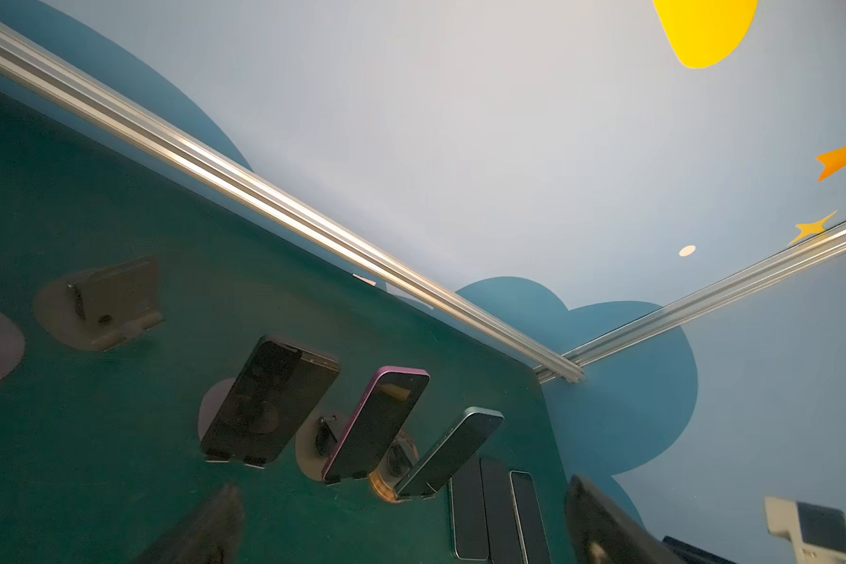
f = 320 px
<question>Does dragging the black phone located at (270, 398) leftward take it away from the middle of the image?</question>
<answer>Yes.</answer>
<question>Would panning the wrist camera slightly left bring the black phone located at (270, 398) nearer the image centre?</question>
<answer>Yes.</answer>
